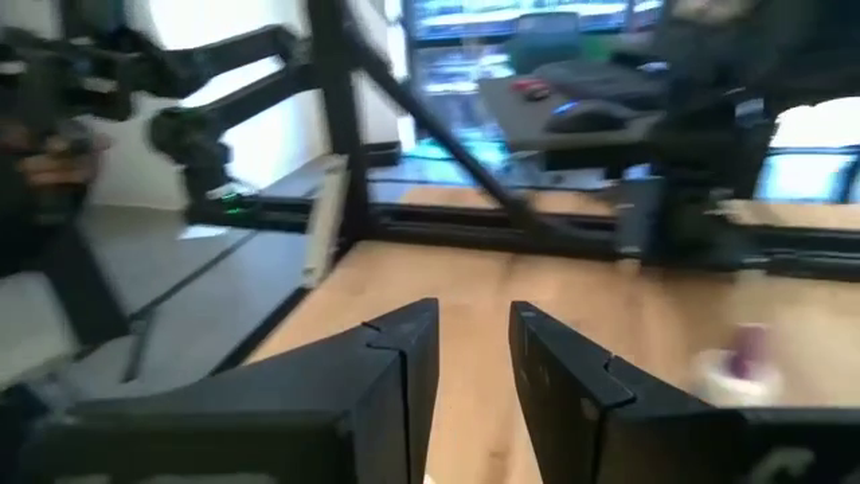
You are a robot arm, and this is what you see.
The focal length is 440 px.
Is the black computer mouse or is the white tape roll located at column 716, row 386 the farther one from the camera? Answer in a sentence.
The black computer mouse is the farther one.
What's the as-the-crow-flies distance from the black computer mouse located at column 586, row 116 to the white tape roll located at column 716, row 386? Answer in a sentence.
I'd say 56.4 cm.
